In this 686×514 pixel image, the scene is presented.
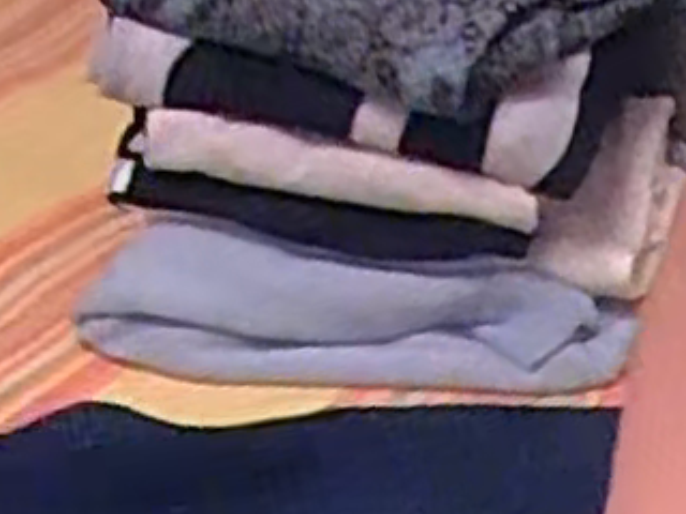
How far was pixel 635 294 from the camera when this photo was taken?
28.15 inches

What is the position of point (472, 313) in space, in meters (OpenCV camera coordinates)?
(0.061, 0.027, 0.686)

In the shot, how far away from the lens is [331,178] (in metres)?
0.679

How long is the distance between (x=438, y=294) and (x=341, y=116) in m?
0.096

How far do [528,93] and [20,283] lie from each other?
0.899 ft

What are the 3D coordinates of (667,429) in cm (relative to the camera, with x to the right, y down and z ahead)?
(7.5, 4.0, 33.7)

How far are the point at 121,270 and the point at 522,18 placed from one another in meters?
0.226

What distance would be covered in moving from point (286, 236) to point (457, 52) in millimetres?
127

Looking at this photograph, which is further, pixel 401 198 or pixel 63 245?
pixel 63 245

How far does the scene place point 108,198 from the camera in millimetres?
747

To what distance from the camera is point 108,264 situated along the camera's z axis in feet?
2.422

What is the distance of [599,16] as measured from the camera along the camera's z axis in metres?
0.675

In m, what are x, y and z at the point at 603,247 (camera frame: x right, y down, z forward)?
(0.125, -0.005, 0.701)

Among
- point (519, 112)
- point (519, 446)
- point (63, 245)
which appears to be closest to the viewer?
point (519, 446)

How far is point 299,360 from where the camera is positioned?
2.260 ft

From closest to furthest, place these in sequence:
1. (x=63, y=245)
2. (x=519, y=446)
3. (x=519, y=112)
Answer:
(x=519, y=446) < (x=519, y=112) < (x=63, y=245)

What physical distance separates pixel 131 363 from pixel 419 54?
7.95 inches

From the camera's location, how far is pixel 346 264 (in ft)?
2.278

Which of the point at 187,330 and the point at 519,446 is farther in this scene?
the point at 187,330

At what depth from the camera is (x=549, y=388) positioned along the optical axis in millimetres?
680

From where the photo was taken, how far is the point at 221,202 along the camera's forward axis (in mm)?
702

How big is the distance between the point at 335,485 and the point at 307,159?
0.679 feet
